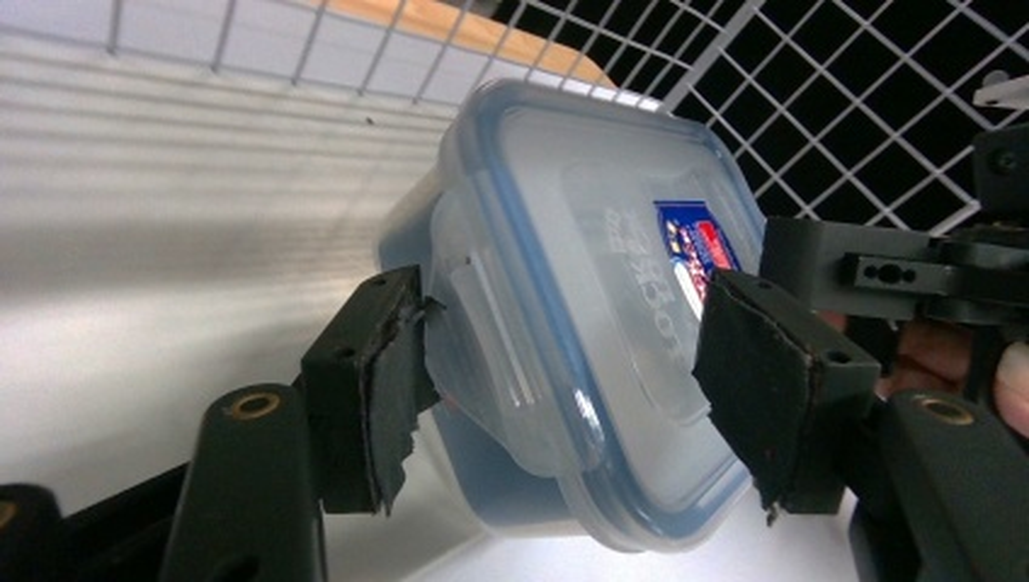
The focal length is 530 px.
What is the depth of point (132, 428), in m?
0.09
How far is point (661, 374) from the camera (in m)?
0.10
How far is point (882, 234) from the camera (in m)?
0.13
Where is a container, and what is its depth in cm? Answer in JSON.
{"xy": [573, 221], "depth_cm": 10.1}
